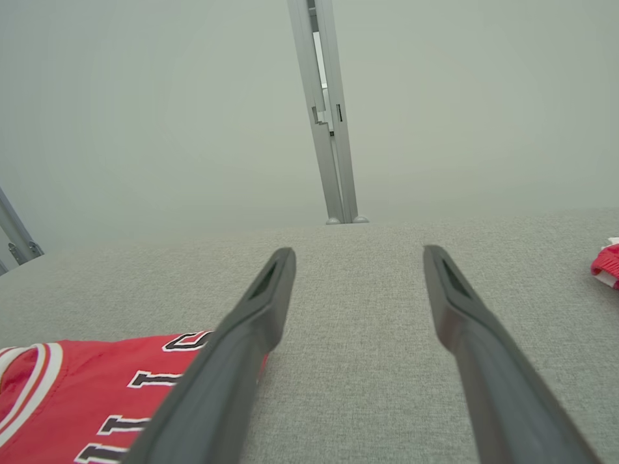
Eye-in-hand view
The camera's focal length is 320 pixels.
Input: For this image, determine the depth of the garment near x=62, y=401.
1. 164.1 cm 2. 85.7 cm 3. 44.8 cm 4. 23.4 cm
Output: 4.
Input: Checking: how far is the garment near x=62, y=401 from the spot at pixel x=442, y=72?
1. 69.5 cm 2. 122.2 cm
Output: 1.
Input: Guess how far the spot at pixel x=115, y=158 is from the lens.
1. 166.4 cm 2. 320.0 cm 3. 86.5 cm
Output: 3.
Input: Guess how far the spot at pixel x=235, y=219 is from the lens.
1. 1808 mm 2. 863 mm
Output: 2.
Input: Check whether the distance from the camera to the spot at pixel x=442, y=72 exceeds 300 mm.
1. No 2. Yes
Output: 2.
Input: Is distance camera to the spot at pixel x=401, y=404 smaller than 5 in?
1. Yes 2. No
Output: 2.
